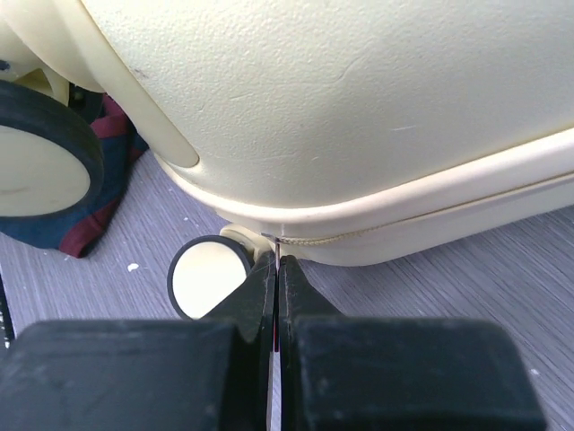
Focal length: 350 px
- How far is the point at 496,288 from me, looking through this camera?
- 0.207 m
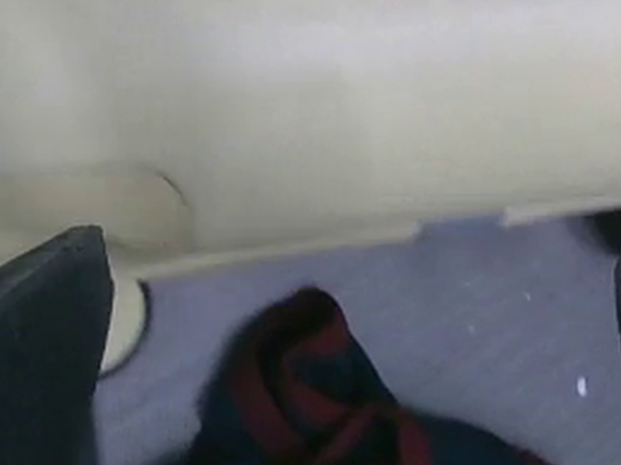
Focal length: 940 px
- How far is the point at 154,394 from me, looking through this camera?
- 0.429 m
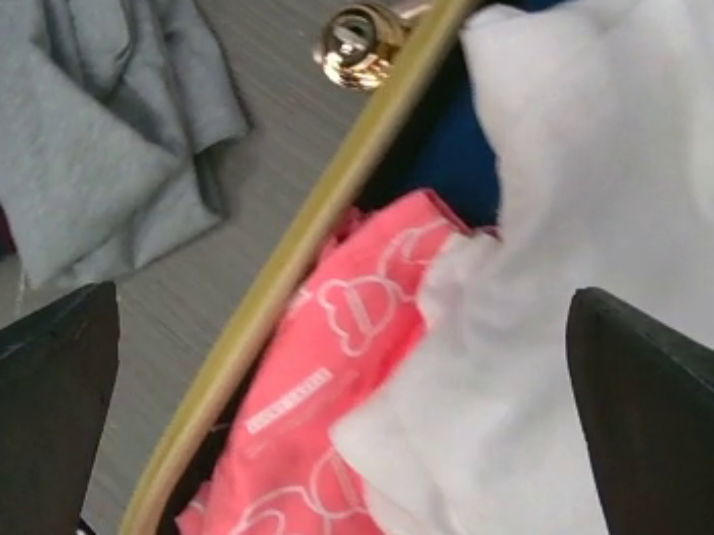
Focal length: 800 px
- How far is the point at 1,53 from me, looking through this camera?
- 0.422 m
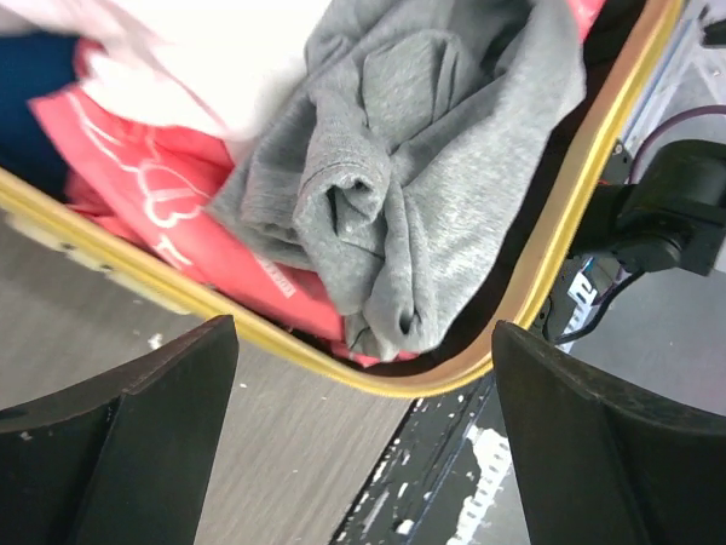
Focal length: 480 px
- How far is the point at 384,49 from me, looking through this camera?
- 0.213 m
